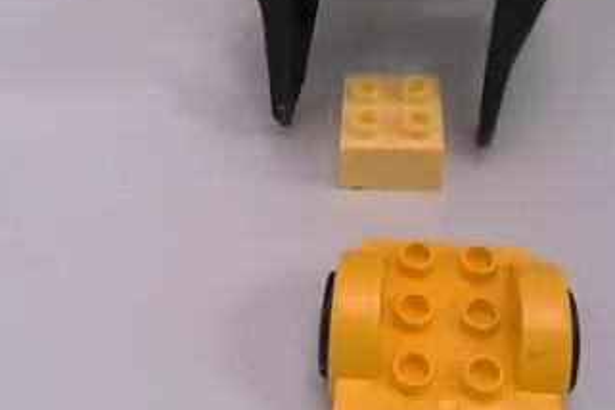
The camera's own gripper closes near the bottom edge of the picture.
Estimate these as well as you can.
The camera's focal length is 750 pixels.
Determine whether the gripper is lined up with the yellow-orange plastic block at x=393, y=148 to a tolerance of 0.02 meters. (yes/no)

no

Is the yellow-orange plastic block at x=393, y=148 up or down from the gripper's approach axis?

down

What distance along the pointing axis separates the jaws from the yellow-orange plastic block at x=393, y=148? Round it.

0.14 meters

